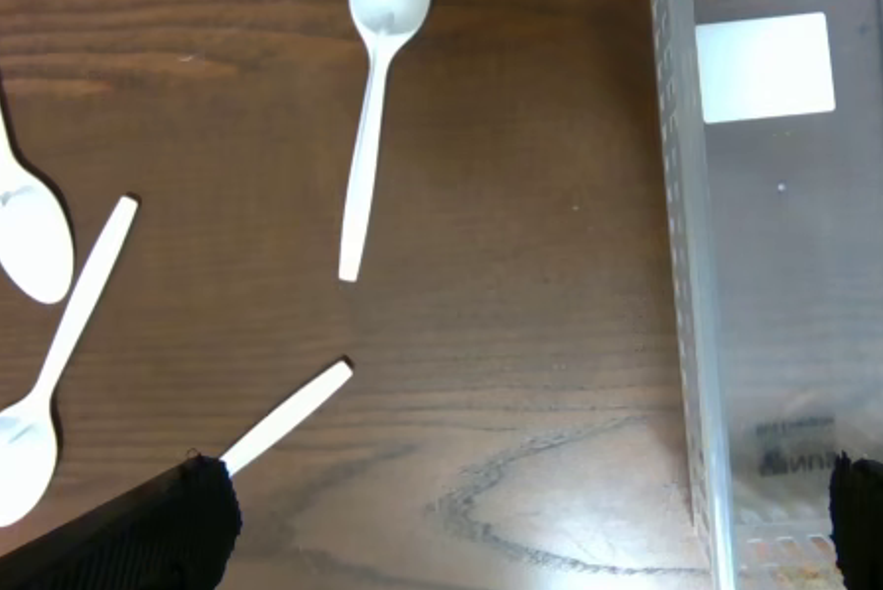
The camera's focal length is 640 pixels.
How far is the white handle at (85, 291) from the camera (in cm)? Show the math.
Physical size ≈ 10.4 cm
Endpoints: (34, 395), (132, 199)
Apparent size = √((132 − 34)² + (395 − 199)²) = 219 px
Depth = focal length × physical size ÷ apparent size = 640 × 10.4 ÷ 219 = 30.4 cm
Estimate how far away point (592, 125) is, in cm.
29.5
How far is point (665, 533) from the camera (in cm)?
29.6
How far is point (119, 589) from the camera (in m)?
0.07
